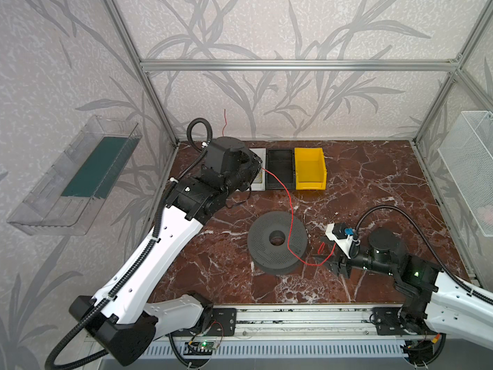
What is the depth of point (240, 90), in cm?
107.3
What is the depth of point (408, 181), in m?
1.088
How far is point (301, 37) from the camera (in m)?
0.911
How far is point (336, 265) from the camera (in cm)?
62.7
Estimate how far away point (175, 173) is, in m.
1.114
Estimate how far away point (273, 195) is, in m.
1.041
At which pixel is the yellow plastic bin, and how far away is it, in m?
(309, 163), 1.140 m
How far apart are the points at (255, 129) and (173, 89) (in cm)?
39.5
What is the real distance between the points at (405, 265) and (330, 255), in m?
0.174
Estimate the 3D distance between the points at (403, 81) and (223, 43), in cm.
72.9
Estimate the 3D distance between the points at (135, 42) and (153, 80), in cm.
15.1
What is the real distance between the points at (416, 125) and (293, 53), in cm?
70.1
